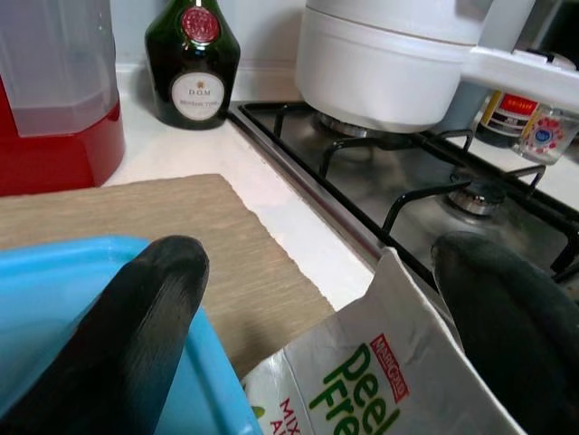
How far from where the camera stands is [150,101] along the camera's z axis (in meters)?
0.465

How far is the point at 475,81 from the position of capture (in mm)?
388

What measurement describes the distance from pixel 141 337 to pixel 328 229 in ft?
0.857

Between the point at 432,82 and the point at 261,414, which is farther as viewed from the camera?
the point at 432,82

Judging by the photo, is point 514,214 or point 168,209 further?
point 514,214

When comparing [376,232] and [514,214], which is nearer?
[376,232]

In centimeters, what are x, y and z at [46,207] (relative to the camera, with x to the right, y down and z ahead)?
(-17.7, -0.7, 26.4)

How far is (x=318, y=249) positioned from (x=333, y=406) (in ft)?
0.597

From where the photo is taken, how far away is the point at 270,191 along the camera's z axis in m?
0.351

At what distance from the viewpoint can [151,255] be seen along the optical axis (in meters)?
0.081

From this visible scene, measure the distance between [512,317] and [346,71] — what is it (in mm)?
345

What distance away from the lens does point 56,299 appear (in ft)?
0.388

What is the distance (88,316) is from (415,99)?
0.379 m

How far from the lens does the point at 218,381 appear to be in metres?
0.102

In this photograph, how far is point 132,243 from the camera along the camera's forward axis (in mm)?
142

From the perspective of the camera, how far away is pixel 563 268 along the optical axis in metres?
0.303

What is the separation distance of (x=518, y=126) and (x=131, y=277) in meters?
0.639

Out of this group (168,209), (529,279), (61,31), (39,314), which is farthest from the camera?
(168,209)

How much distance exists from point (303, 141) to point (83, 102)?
233mm

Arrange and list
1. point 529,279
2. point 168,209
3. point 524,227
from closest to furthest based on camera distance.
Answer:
point 529,279 < point 168,209 < point 524,227

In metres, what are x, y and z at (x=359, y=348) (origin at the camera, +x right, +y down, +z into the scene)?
(0.021, 0.040, 0.110)

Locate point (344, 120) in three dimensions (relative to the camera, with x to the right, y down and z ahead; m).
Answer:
(0.059, -0.106, 0.397)

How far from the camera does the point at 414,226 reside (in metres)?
0.322
